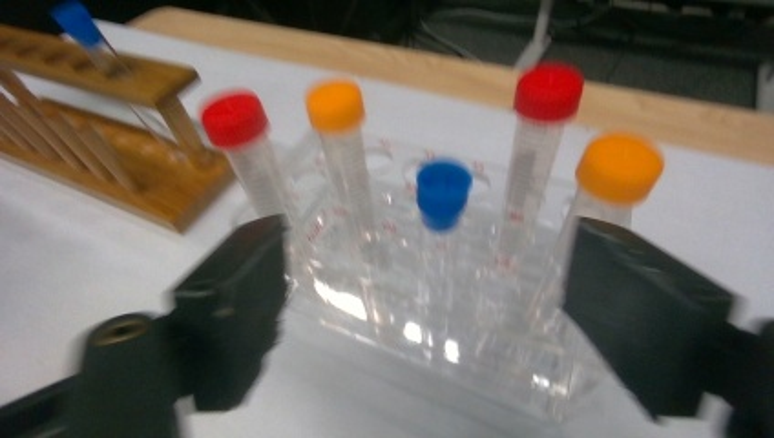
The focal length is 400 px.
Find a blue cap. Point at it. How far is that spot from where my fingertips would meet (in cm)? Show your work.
Where the fingertips would meet: pixel (417, 241), depth ≈ 11.2 cm
Blue cap: pixel (444, 177), depth ≈ 11.8 cm
Ahead = object depth - fingertip depth = 11.8 - 11.2 = 0.6 cm
Right of the fingertips ≈ 0.8 cm
Down from the fingertips ≈ -1.9 cm
Total distance = √(ahead² + right² + down²) = √(0.6² + 0.8² + (-1.9)²) = 2.1 cm
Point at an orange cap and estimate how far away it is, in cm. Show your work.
Pixel: (619, 168)
Edge pixels: (604, 200), (635, 138)
Size in pixels = √((635 - 604)² + (200 - 138)²) = 69 px
Real size ≈ 2.0 cm
Distance = focal length · real size / size in pixels = 400 · 2.0 / 69 = 11.6 cm
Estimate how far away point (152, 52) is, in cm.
44.7
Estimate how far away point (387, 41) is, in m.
1.613
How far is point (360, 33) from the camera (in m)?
1.528
